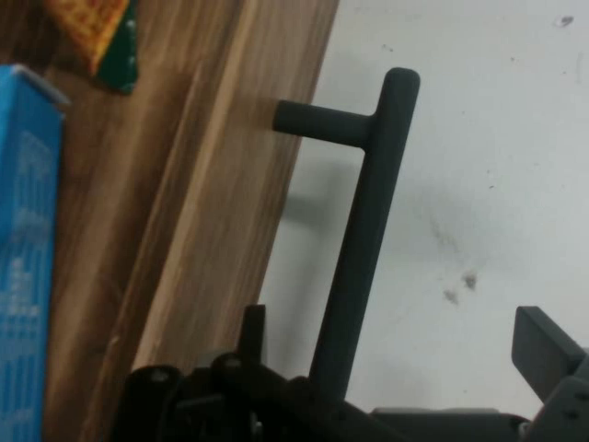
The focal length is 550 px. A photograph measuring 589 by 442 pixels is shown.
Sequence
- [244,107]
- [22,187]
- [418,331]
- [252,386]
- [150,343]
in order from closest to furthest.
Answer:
[252,386], [22,187], [150,343], [244,107], [418,331]

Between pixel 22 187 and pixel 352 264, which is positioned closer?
pixel 22 187

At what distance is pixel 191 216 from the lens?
0.574ft

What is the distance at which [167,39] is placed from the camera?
0.170 metres

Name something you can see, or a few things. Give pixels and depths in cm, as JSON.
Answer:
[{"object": "blue carton", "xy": [23, 258], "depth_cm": 14.1}, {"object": "handle", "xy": [368, 230], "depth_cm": 21.3}]

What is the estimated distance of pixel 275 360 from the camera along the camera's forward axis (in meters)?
0.279

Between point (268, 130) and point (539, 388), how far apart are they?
13.9 cm

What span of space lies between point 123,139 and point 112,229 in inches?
1.07

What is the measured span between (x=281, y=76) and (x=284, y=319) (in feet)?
0.398

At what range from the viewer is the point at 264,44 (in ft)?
0.669

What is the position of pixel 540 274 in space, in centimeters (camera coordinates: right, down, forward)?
(11.7, 2.6, 26.9)

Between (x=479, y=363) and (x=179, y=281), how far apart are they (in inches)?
6.28

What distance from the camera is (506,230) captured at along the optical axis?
10.85 inches

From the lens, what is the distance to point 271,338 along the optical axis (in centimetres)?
28.2

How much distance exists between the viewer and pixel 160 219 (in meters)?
0.164

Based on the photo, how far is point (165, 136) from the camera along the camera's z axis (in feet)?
0.544

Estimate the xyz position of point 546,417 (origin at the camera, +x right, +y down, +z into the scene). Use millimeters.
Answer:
(46, 36, 103)
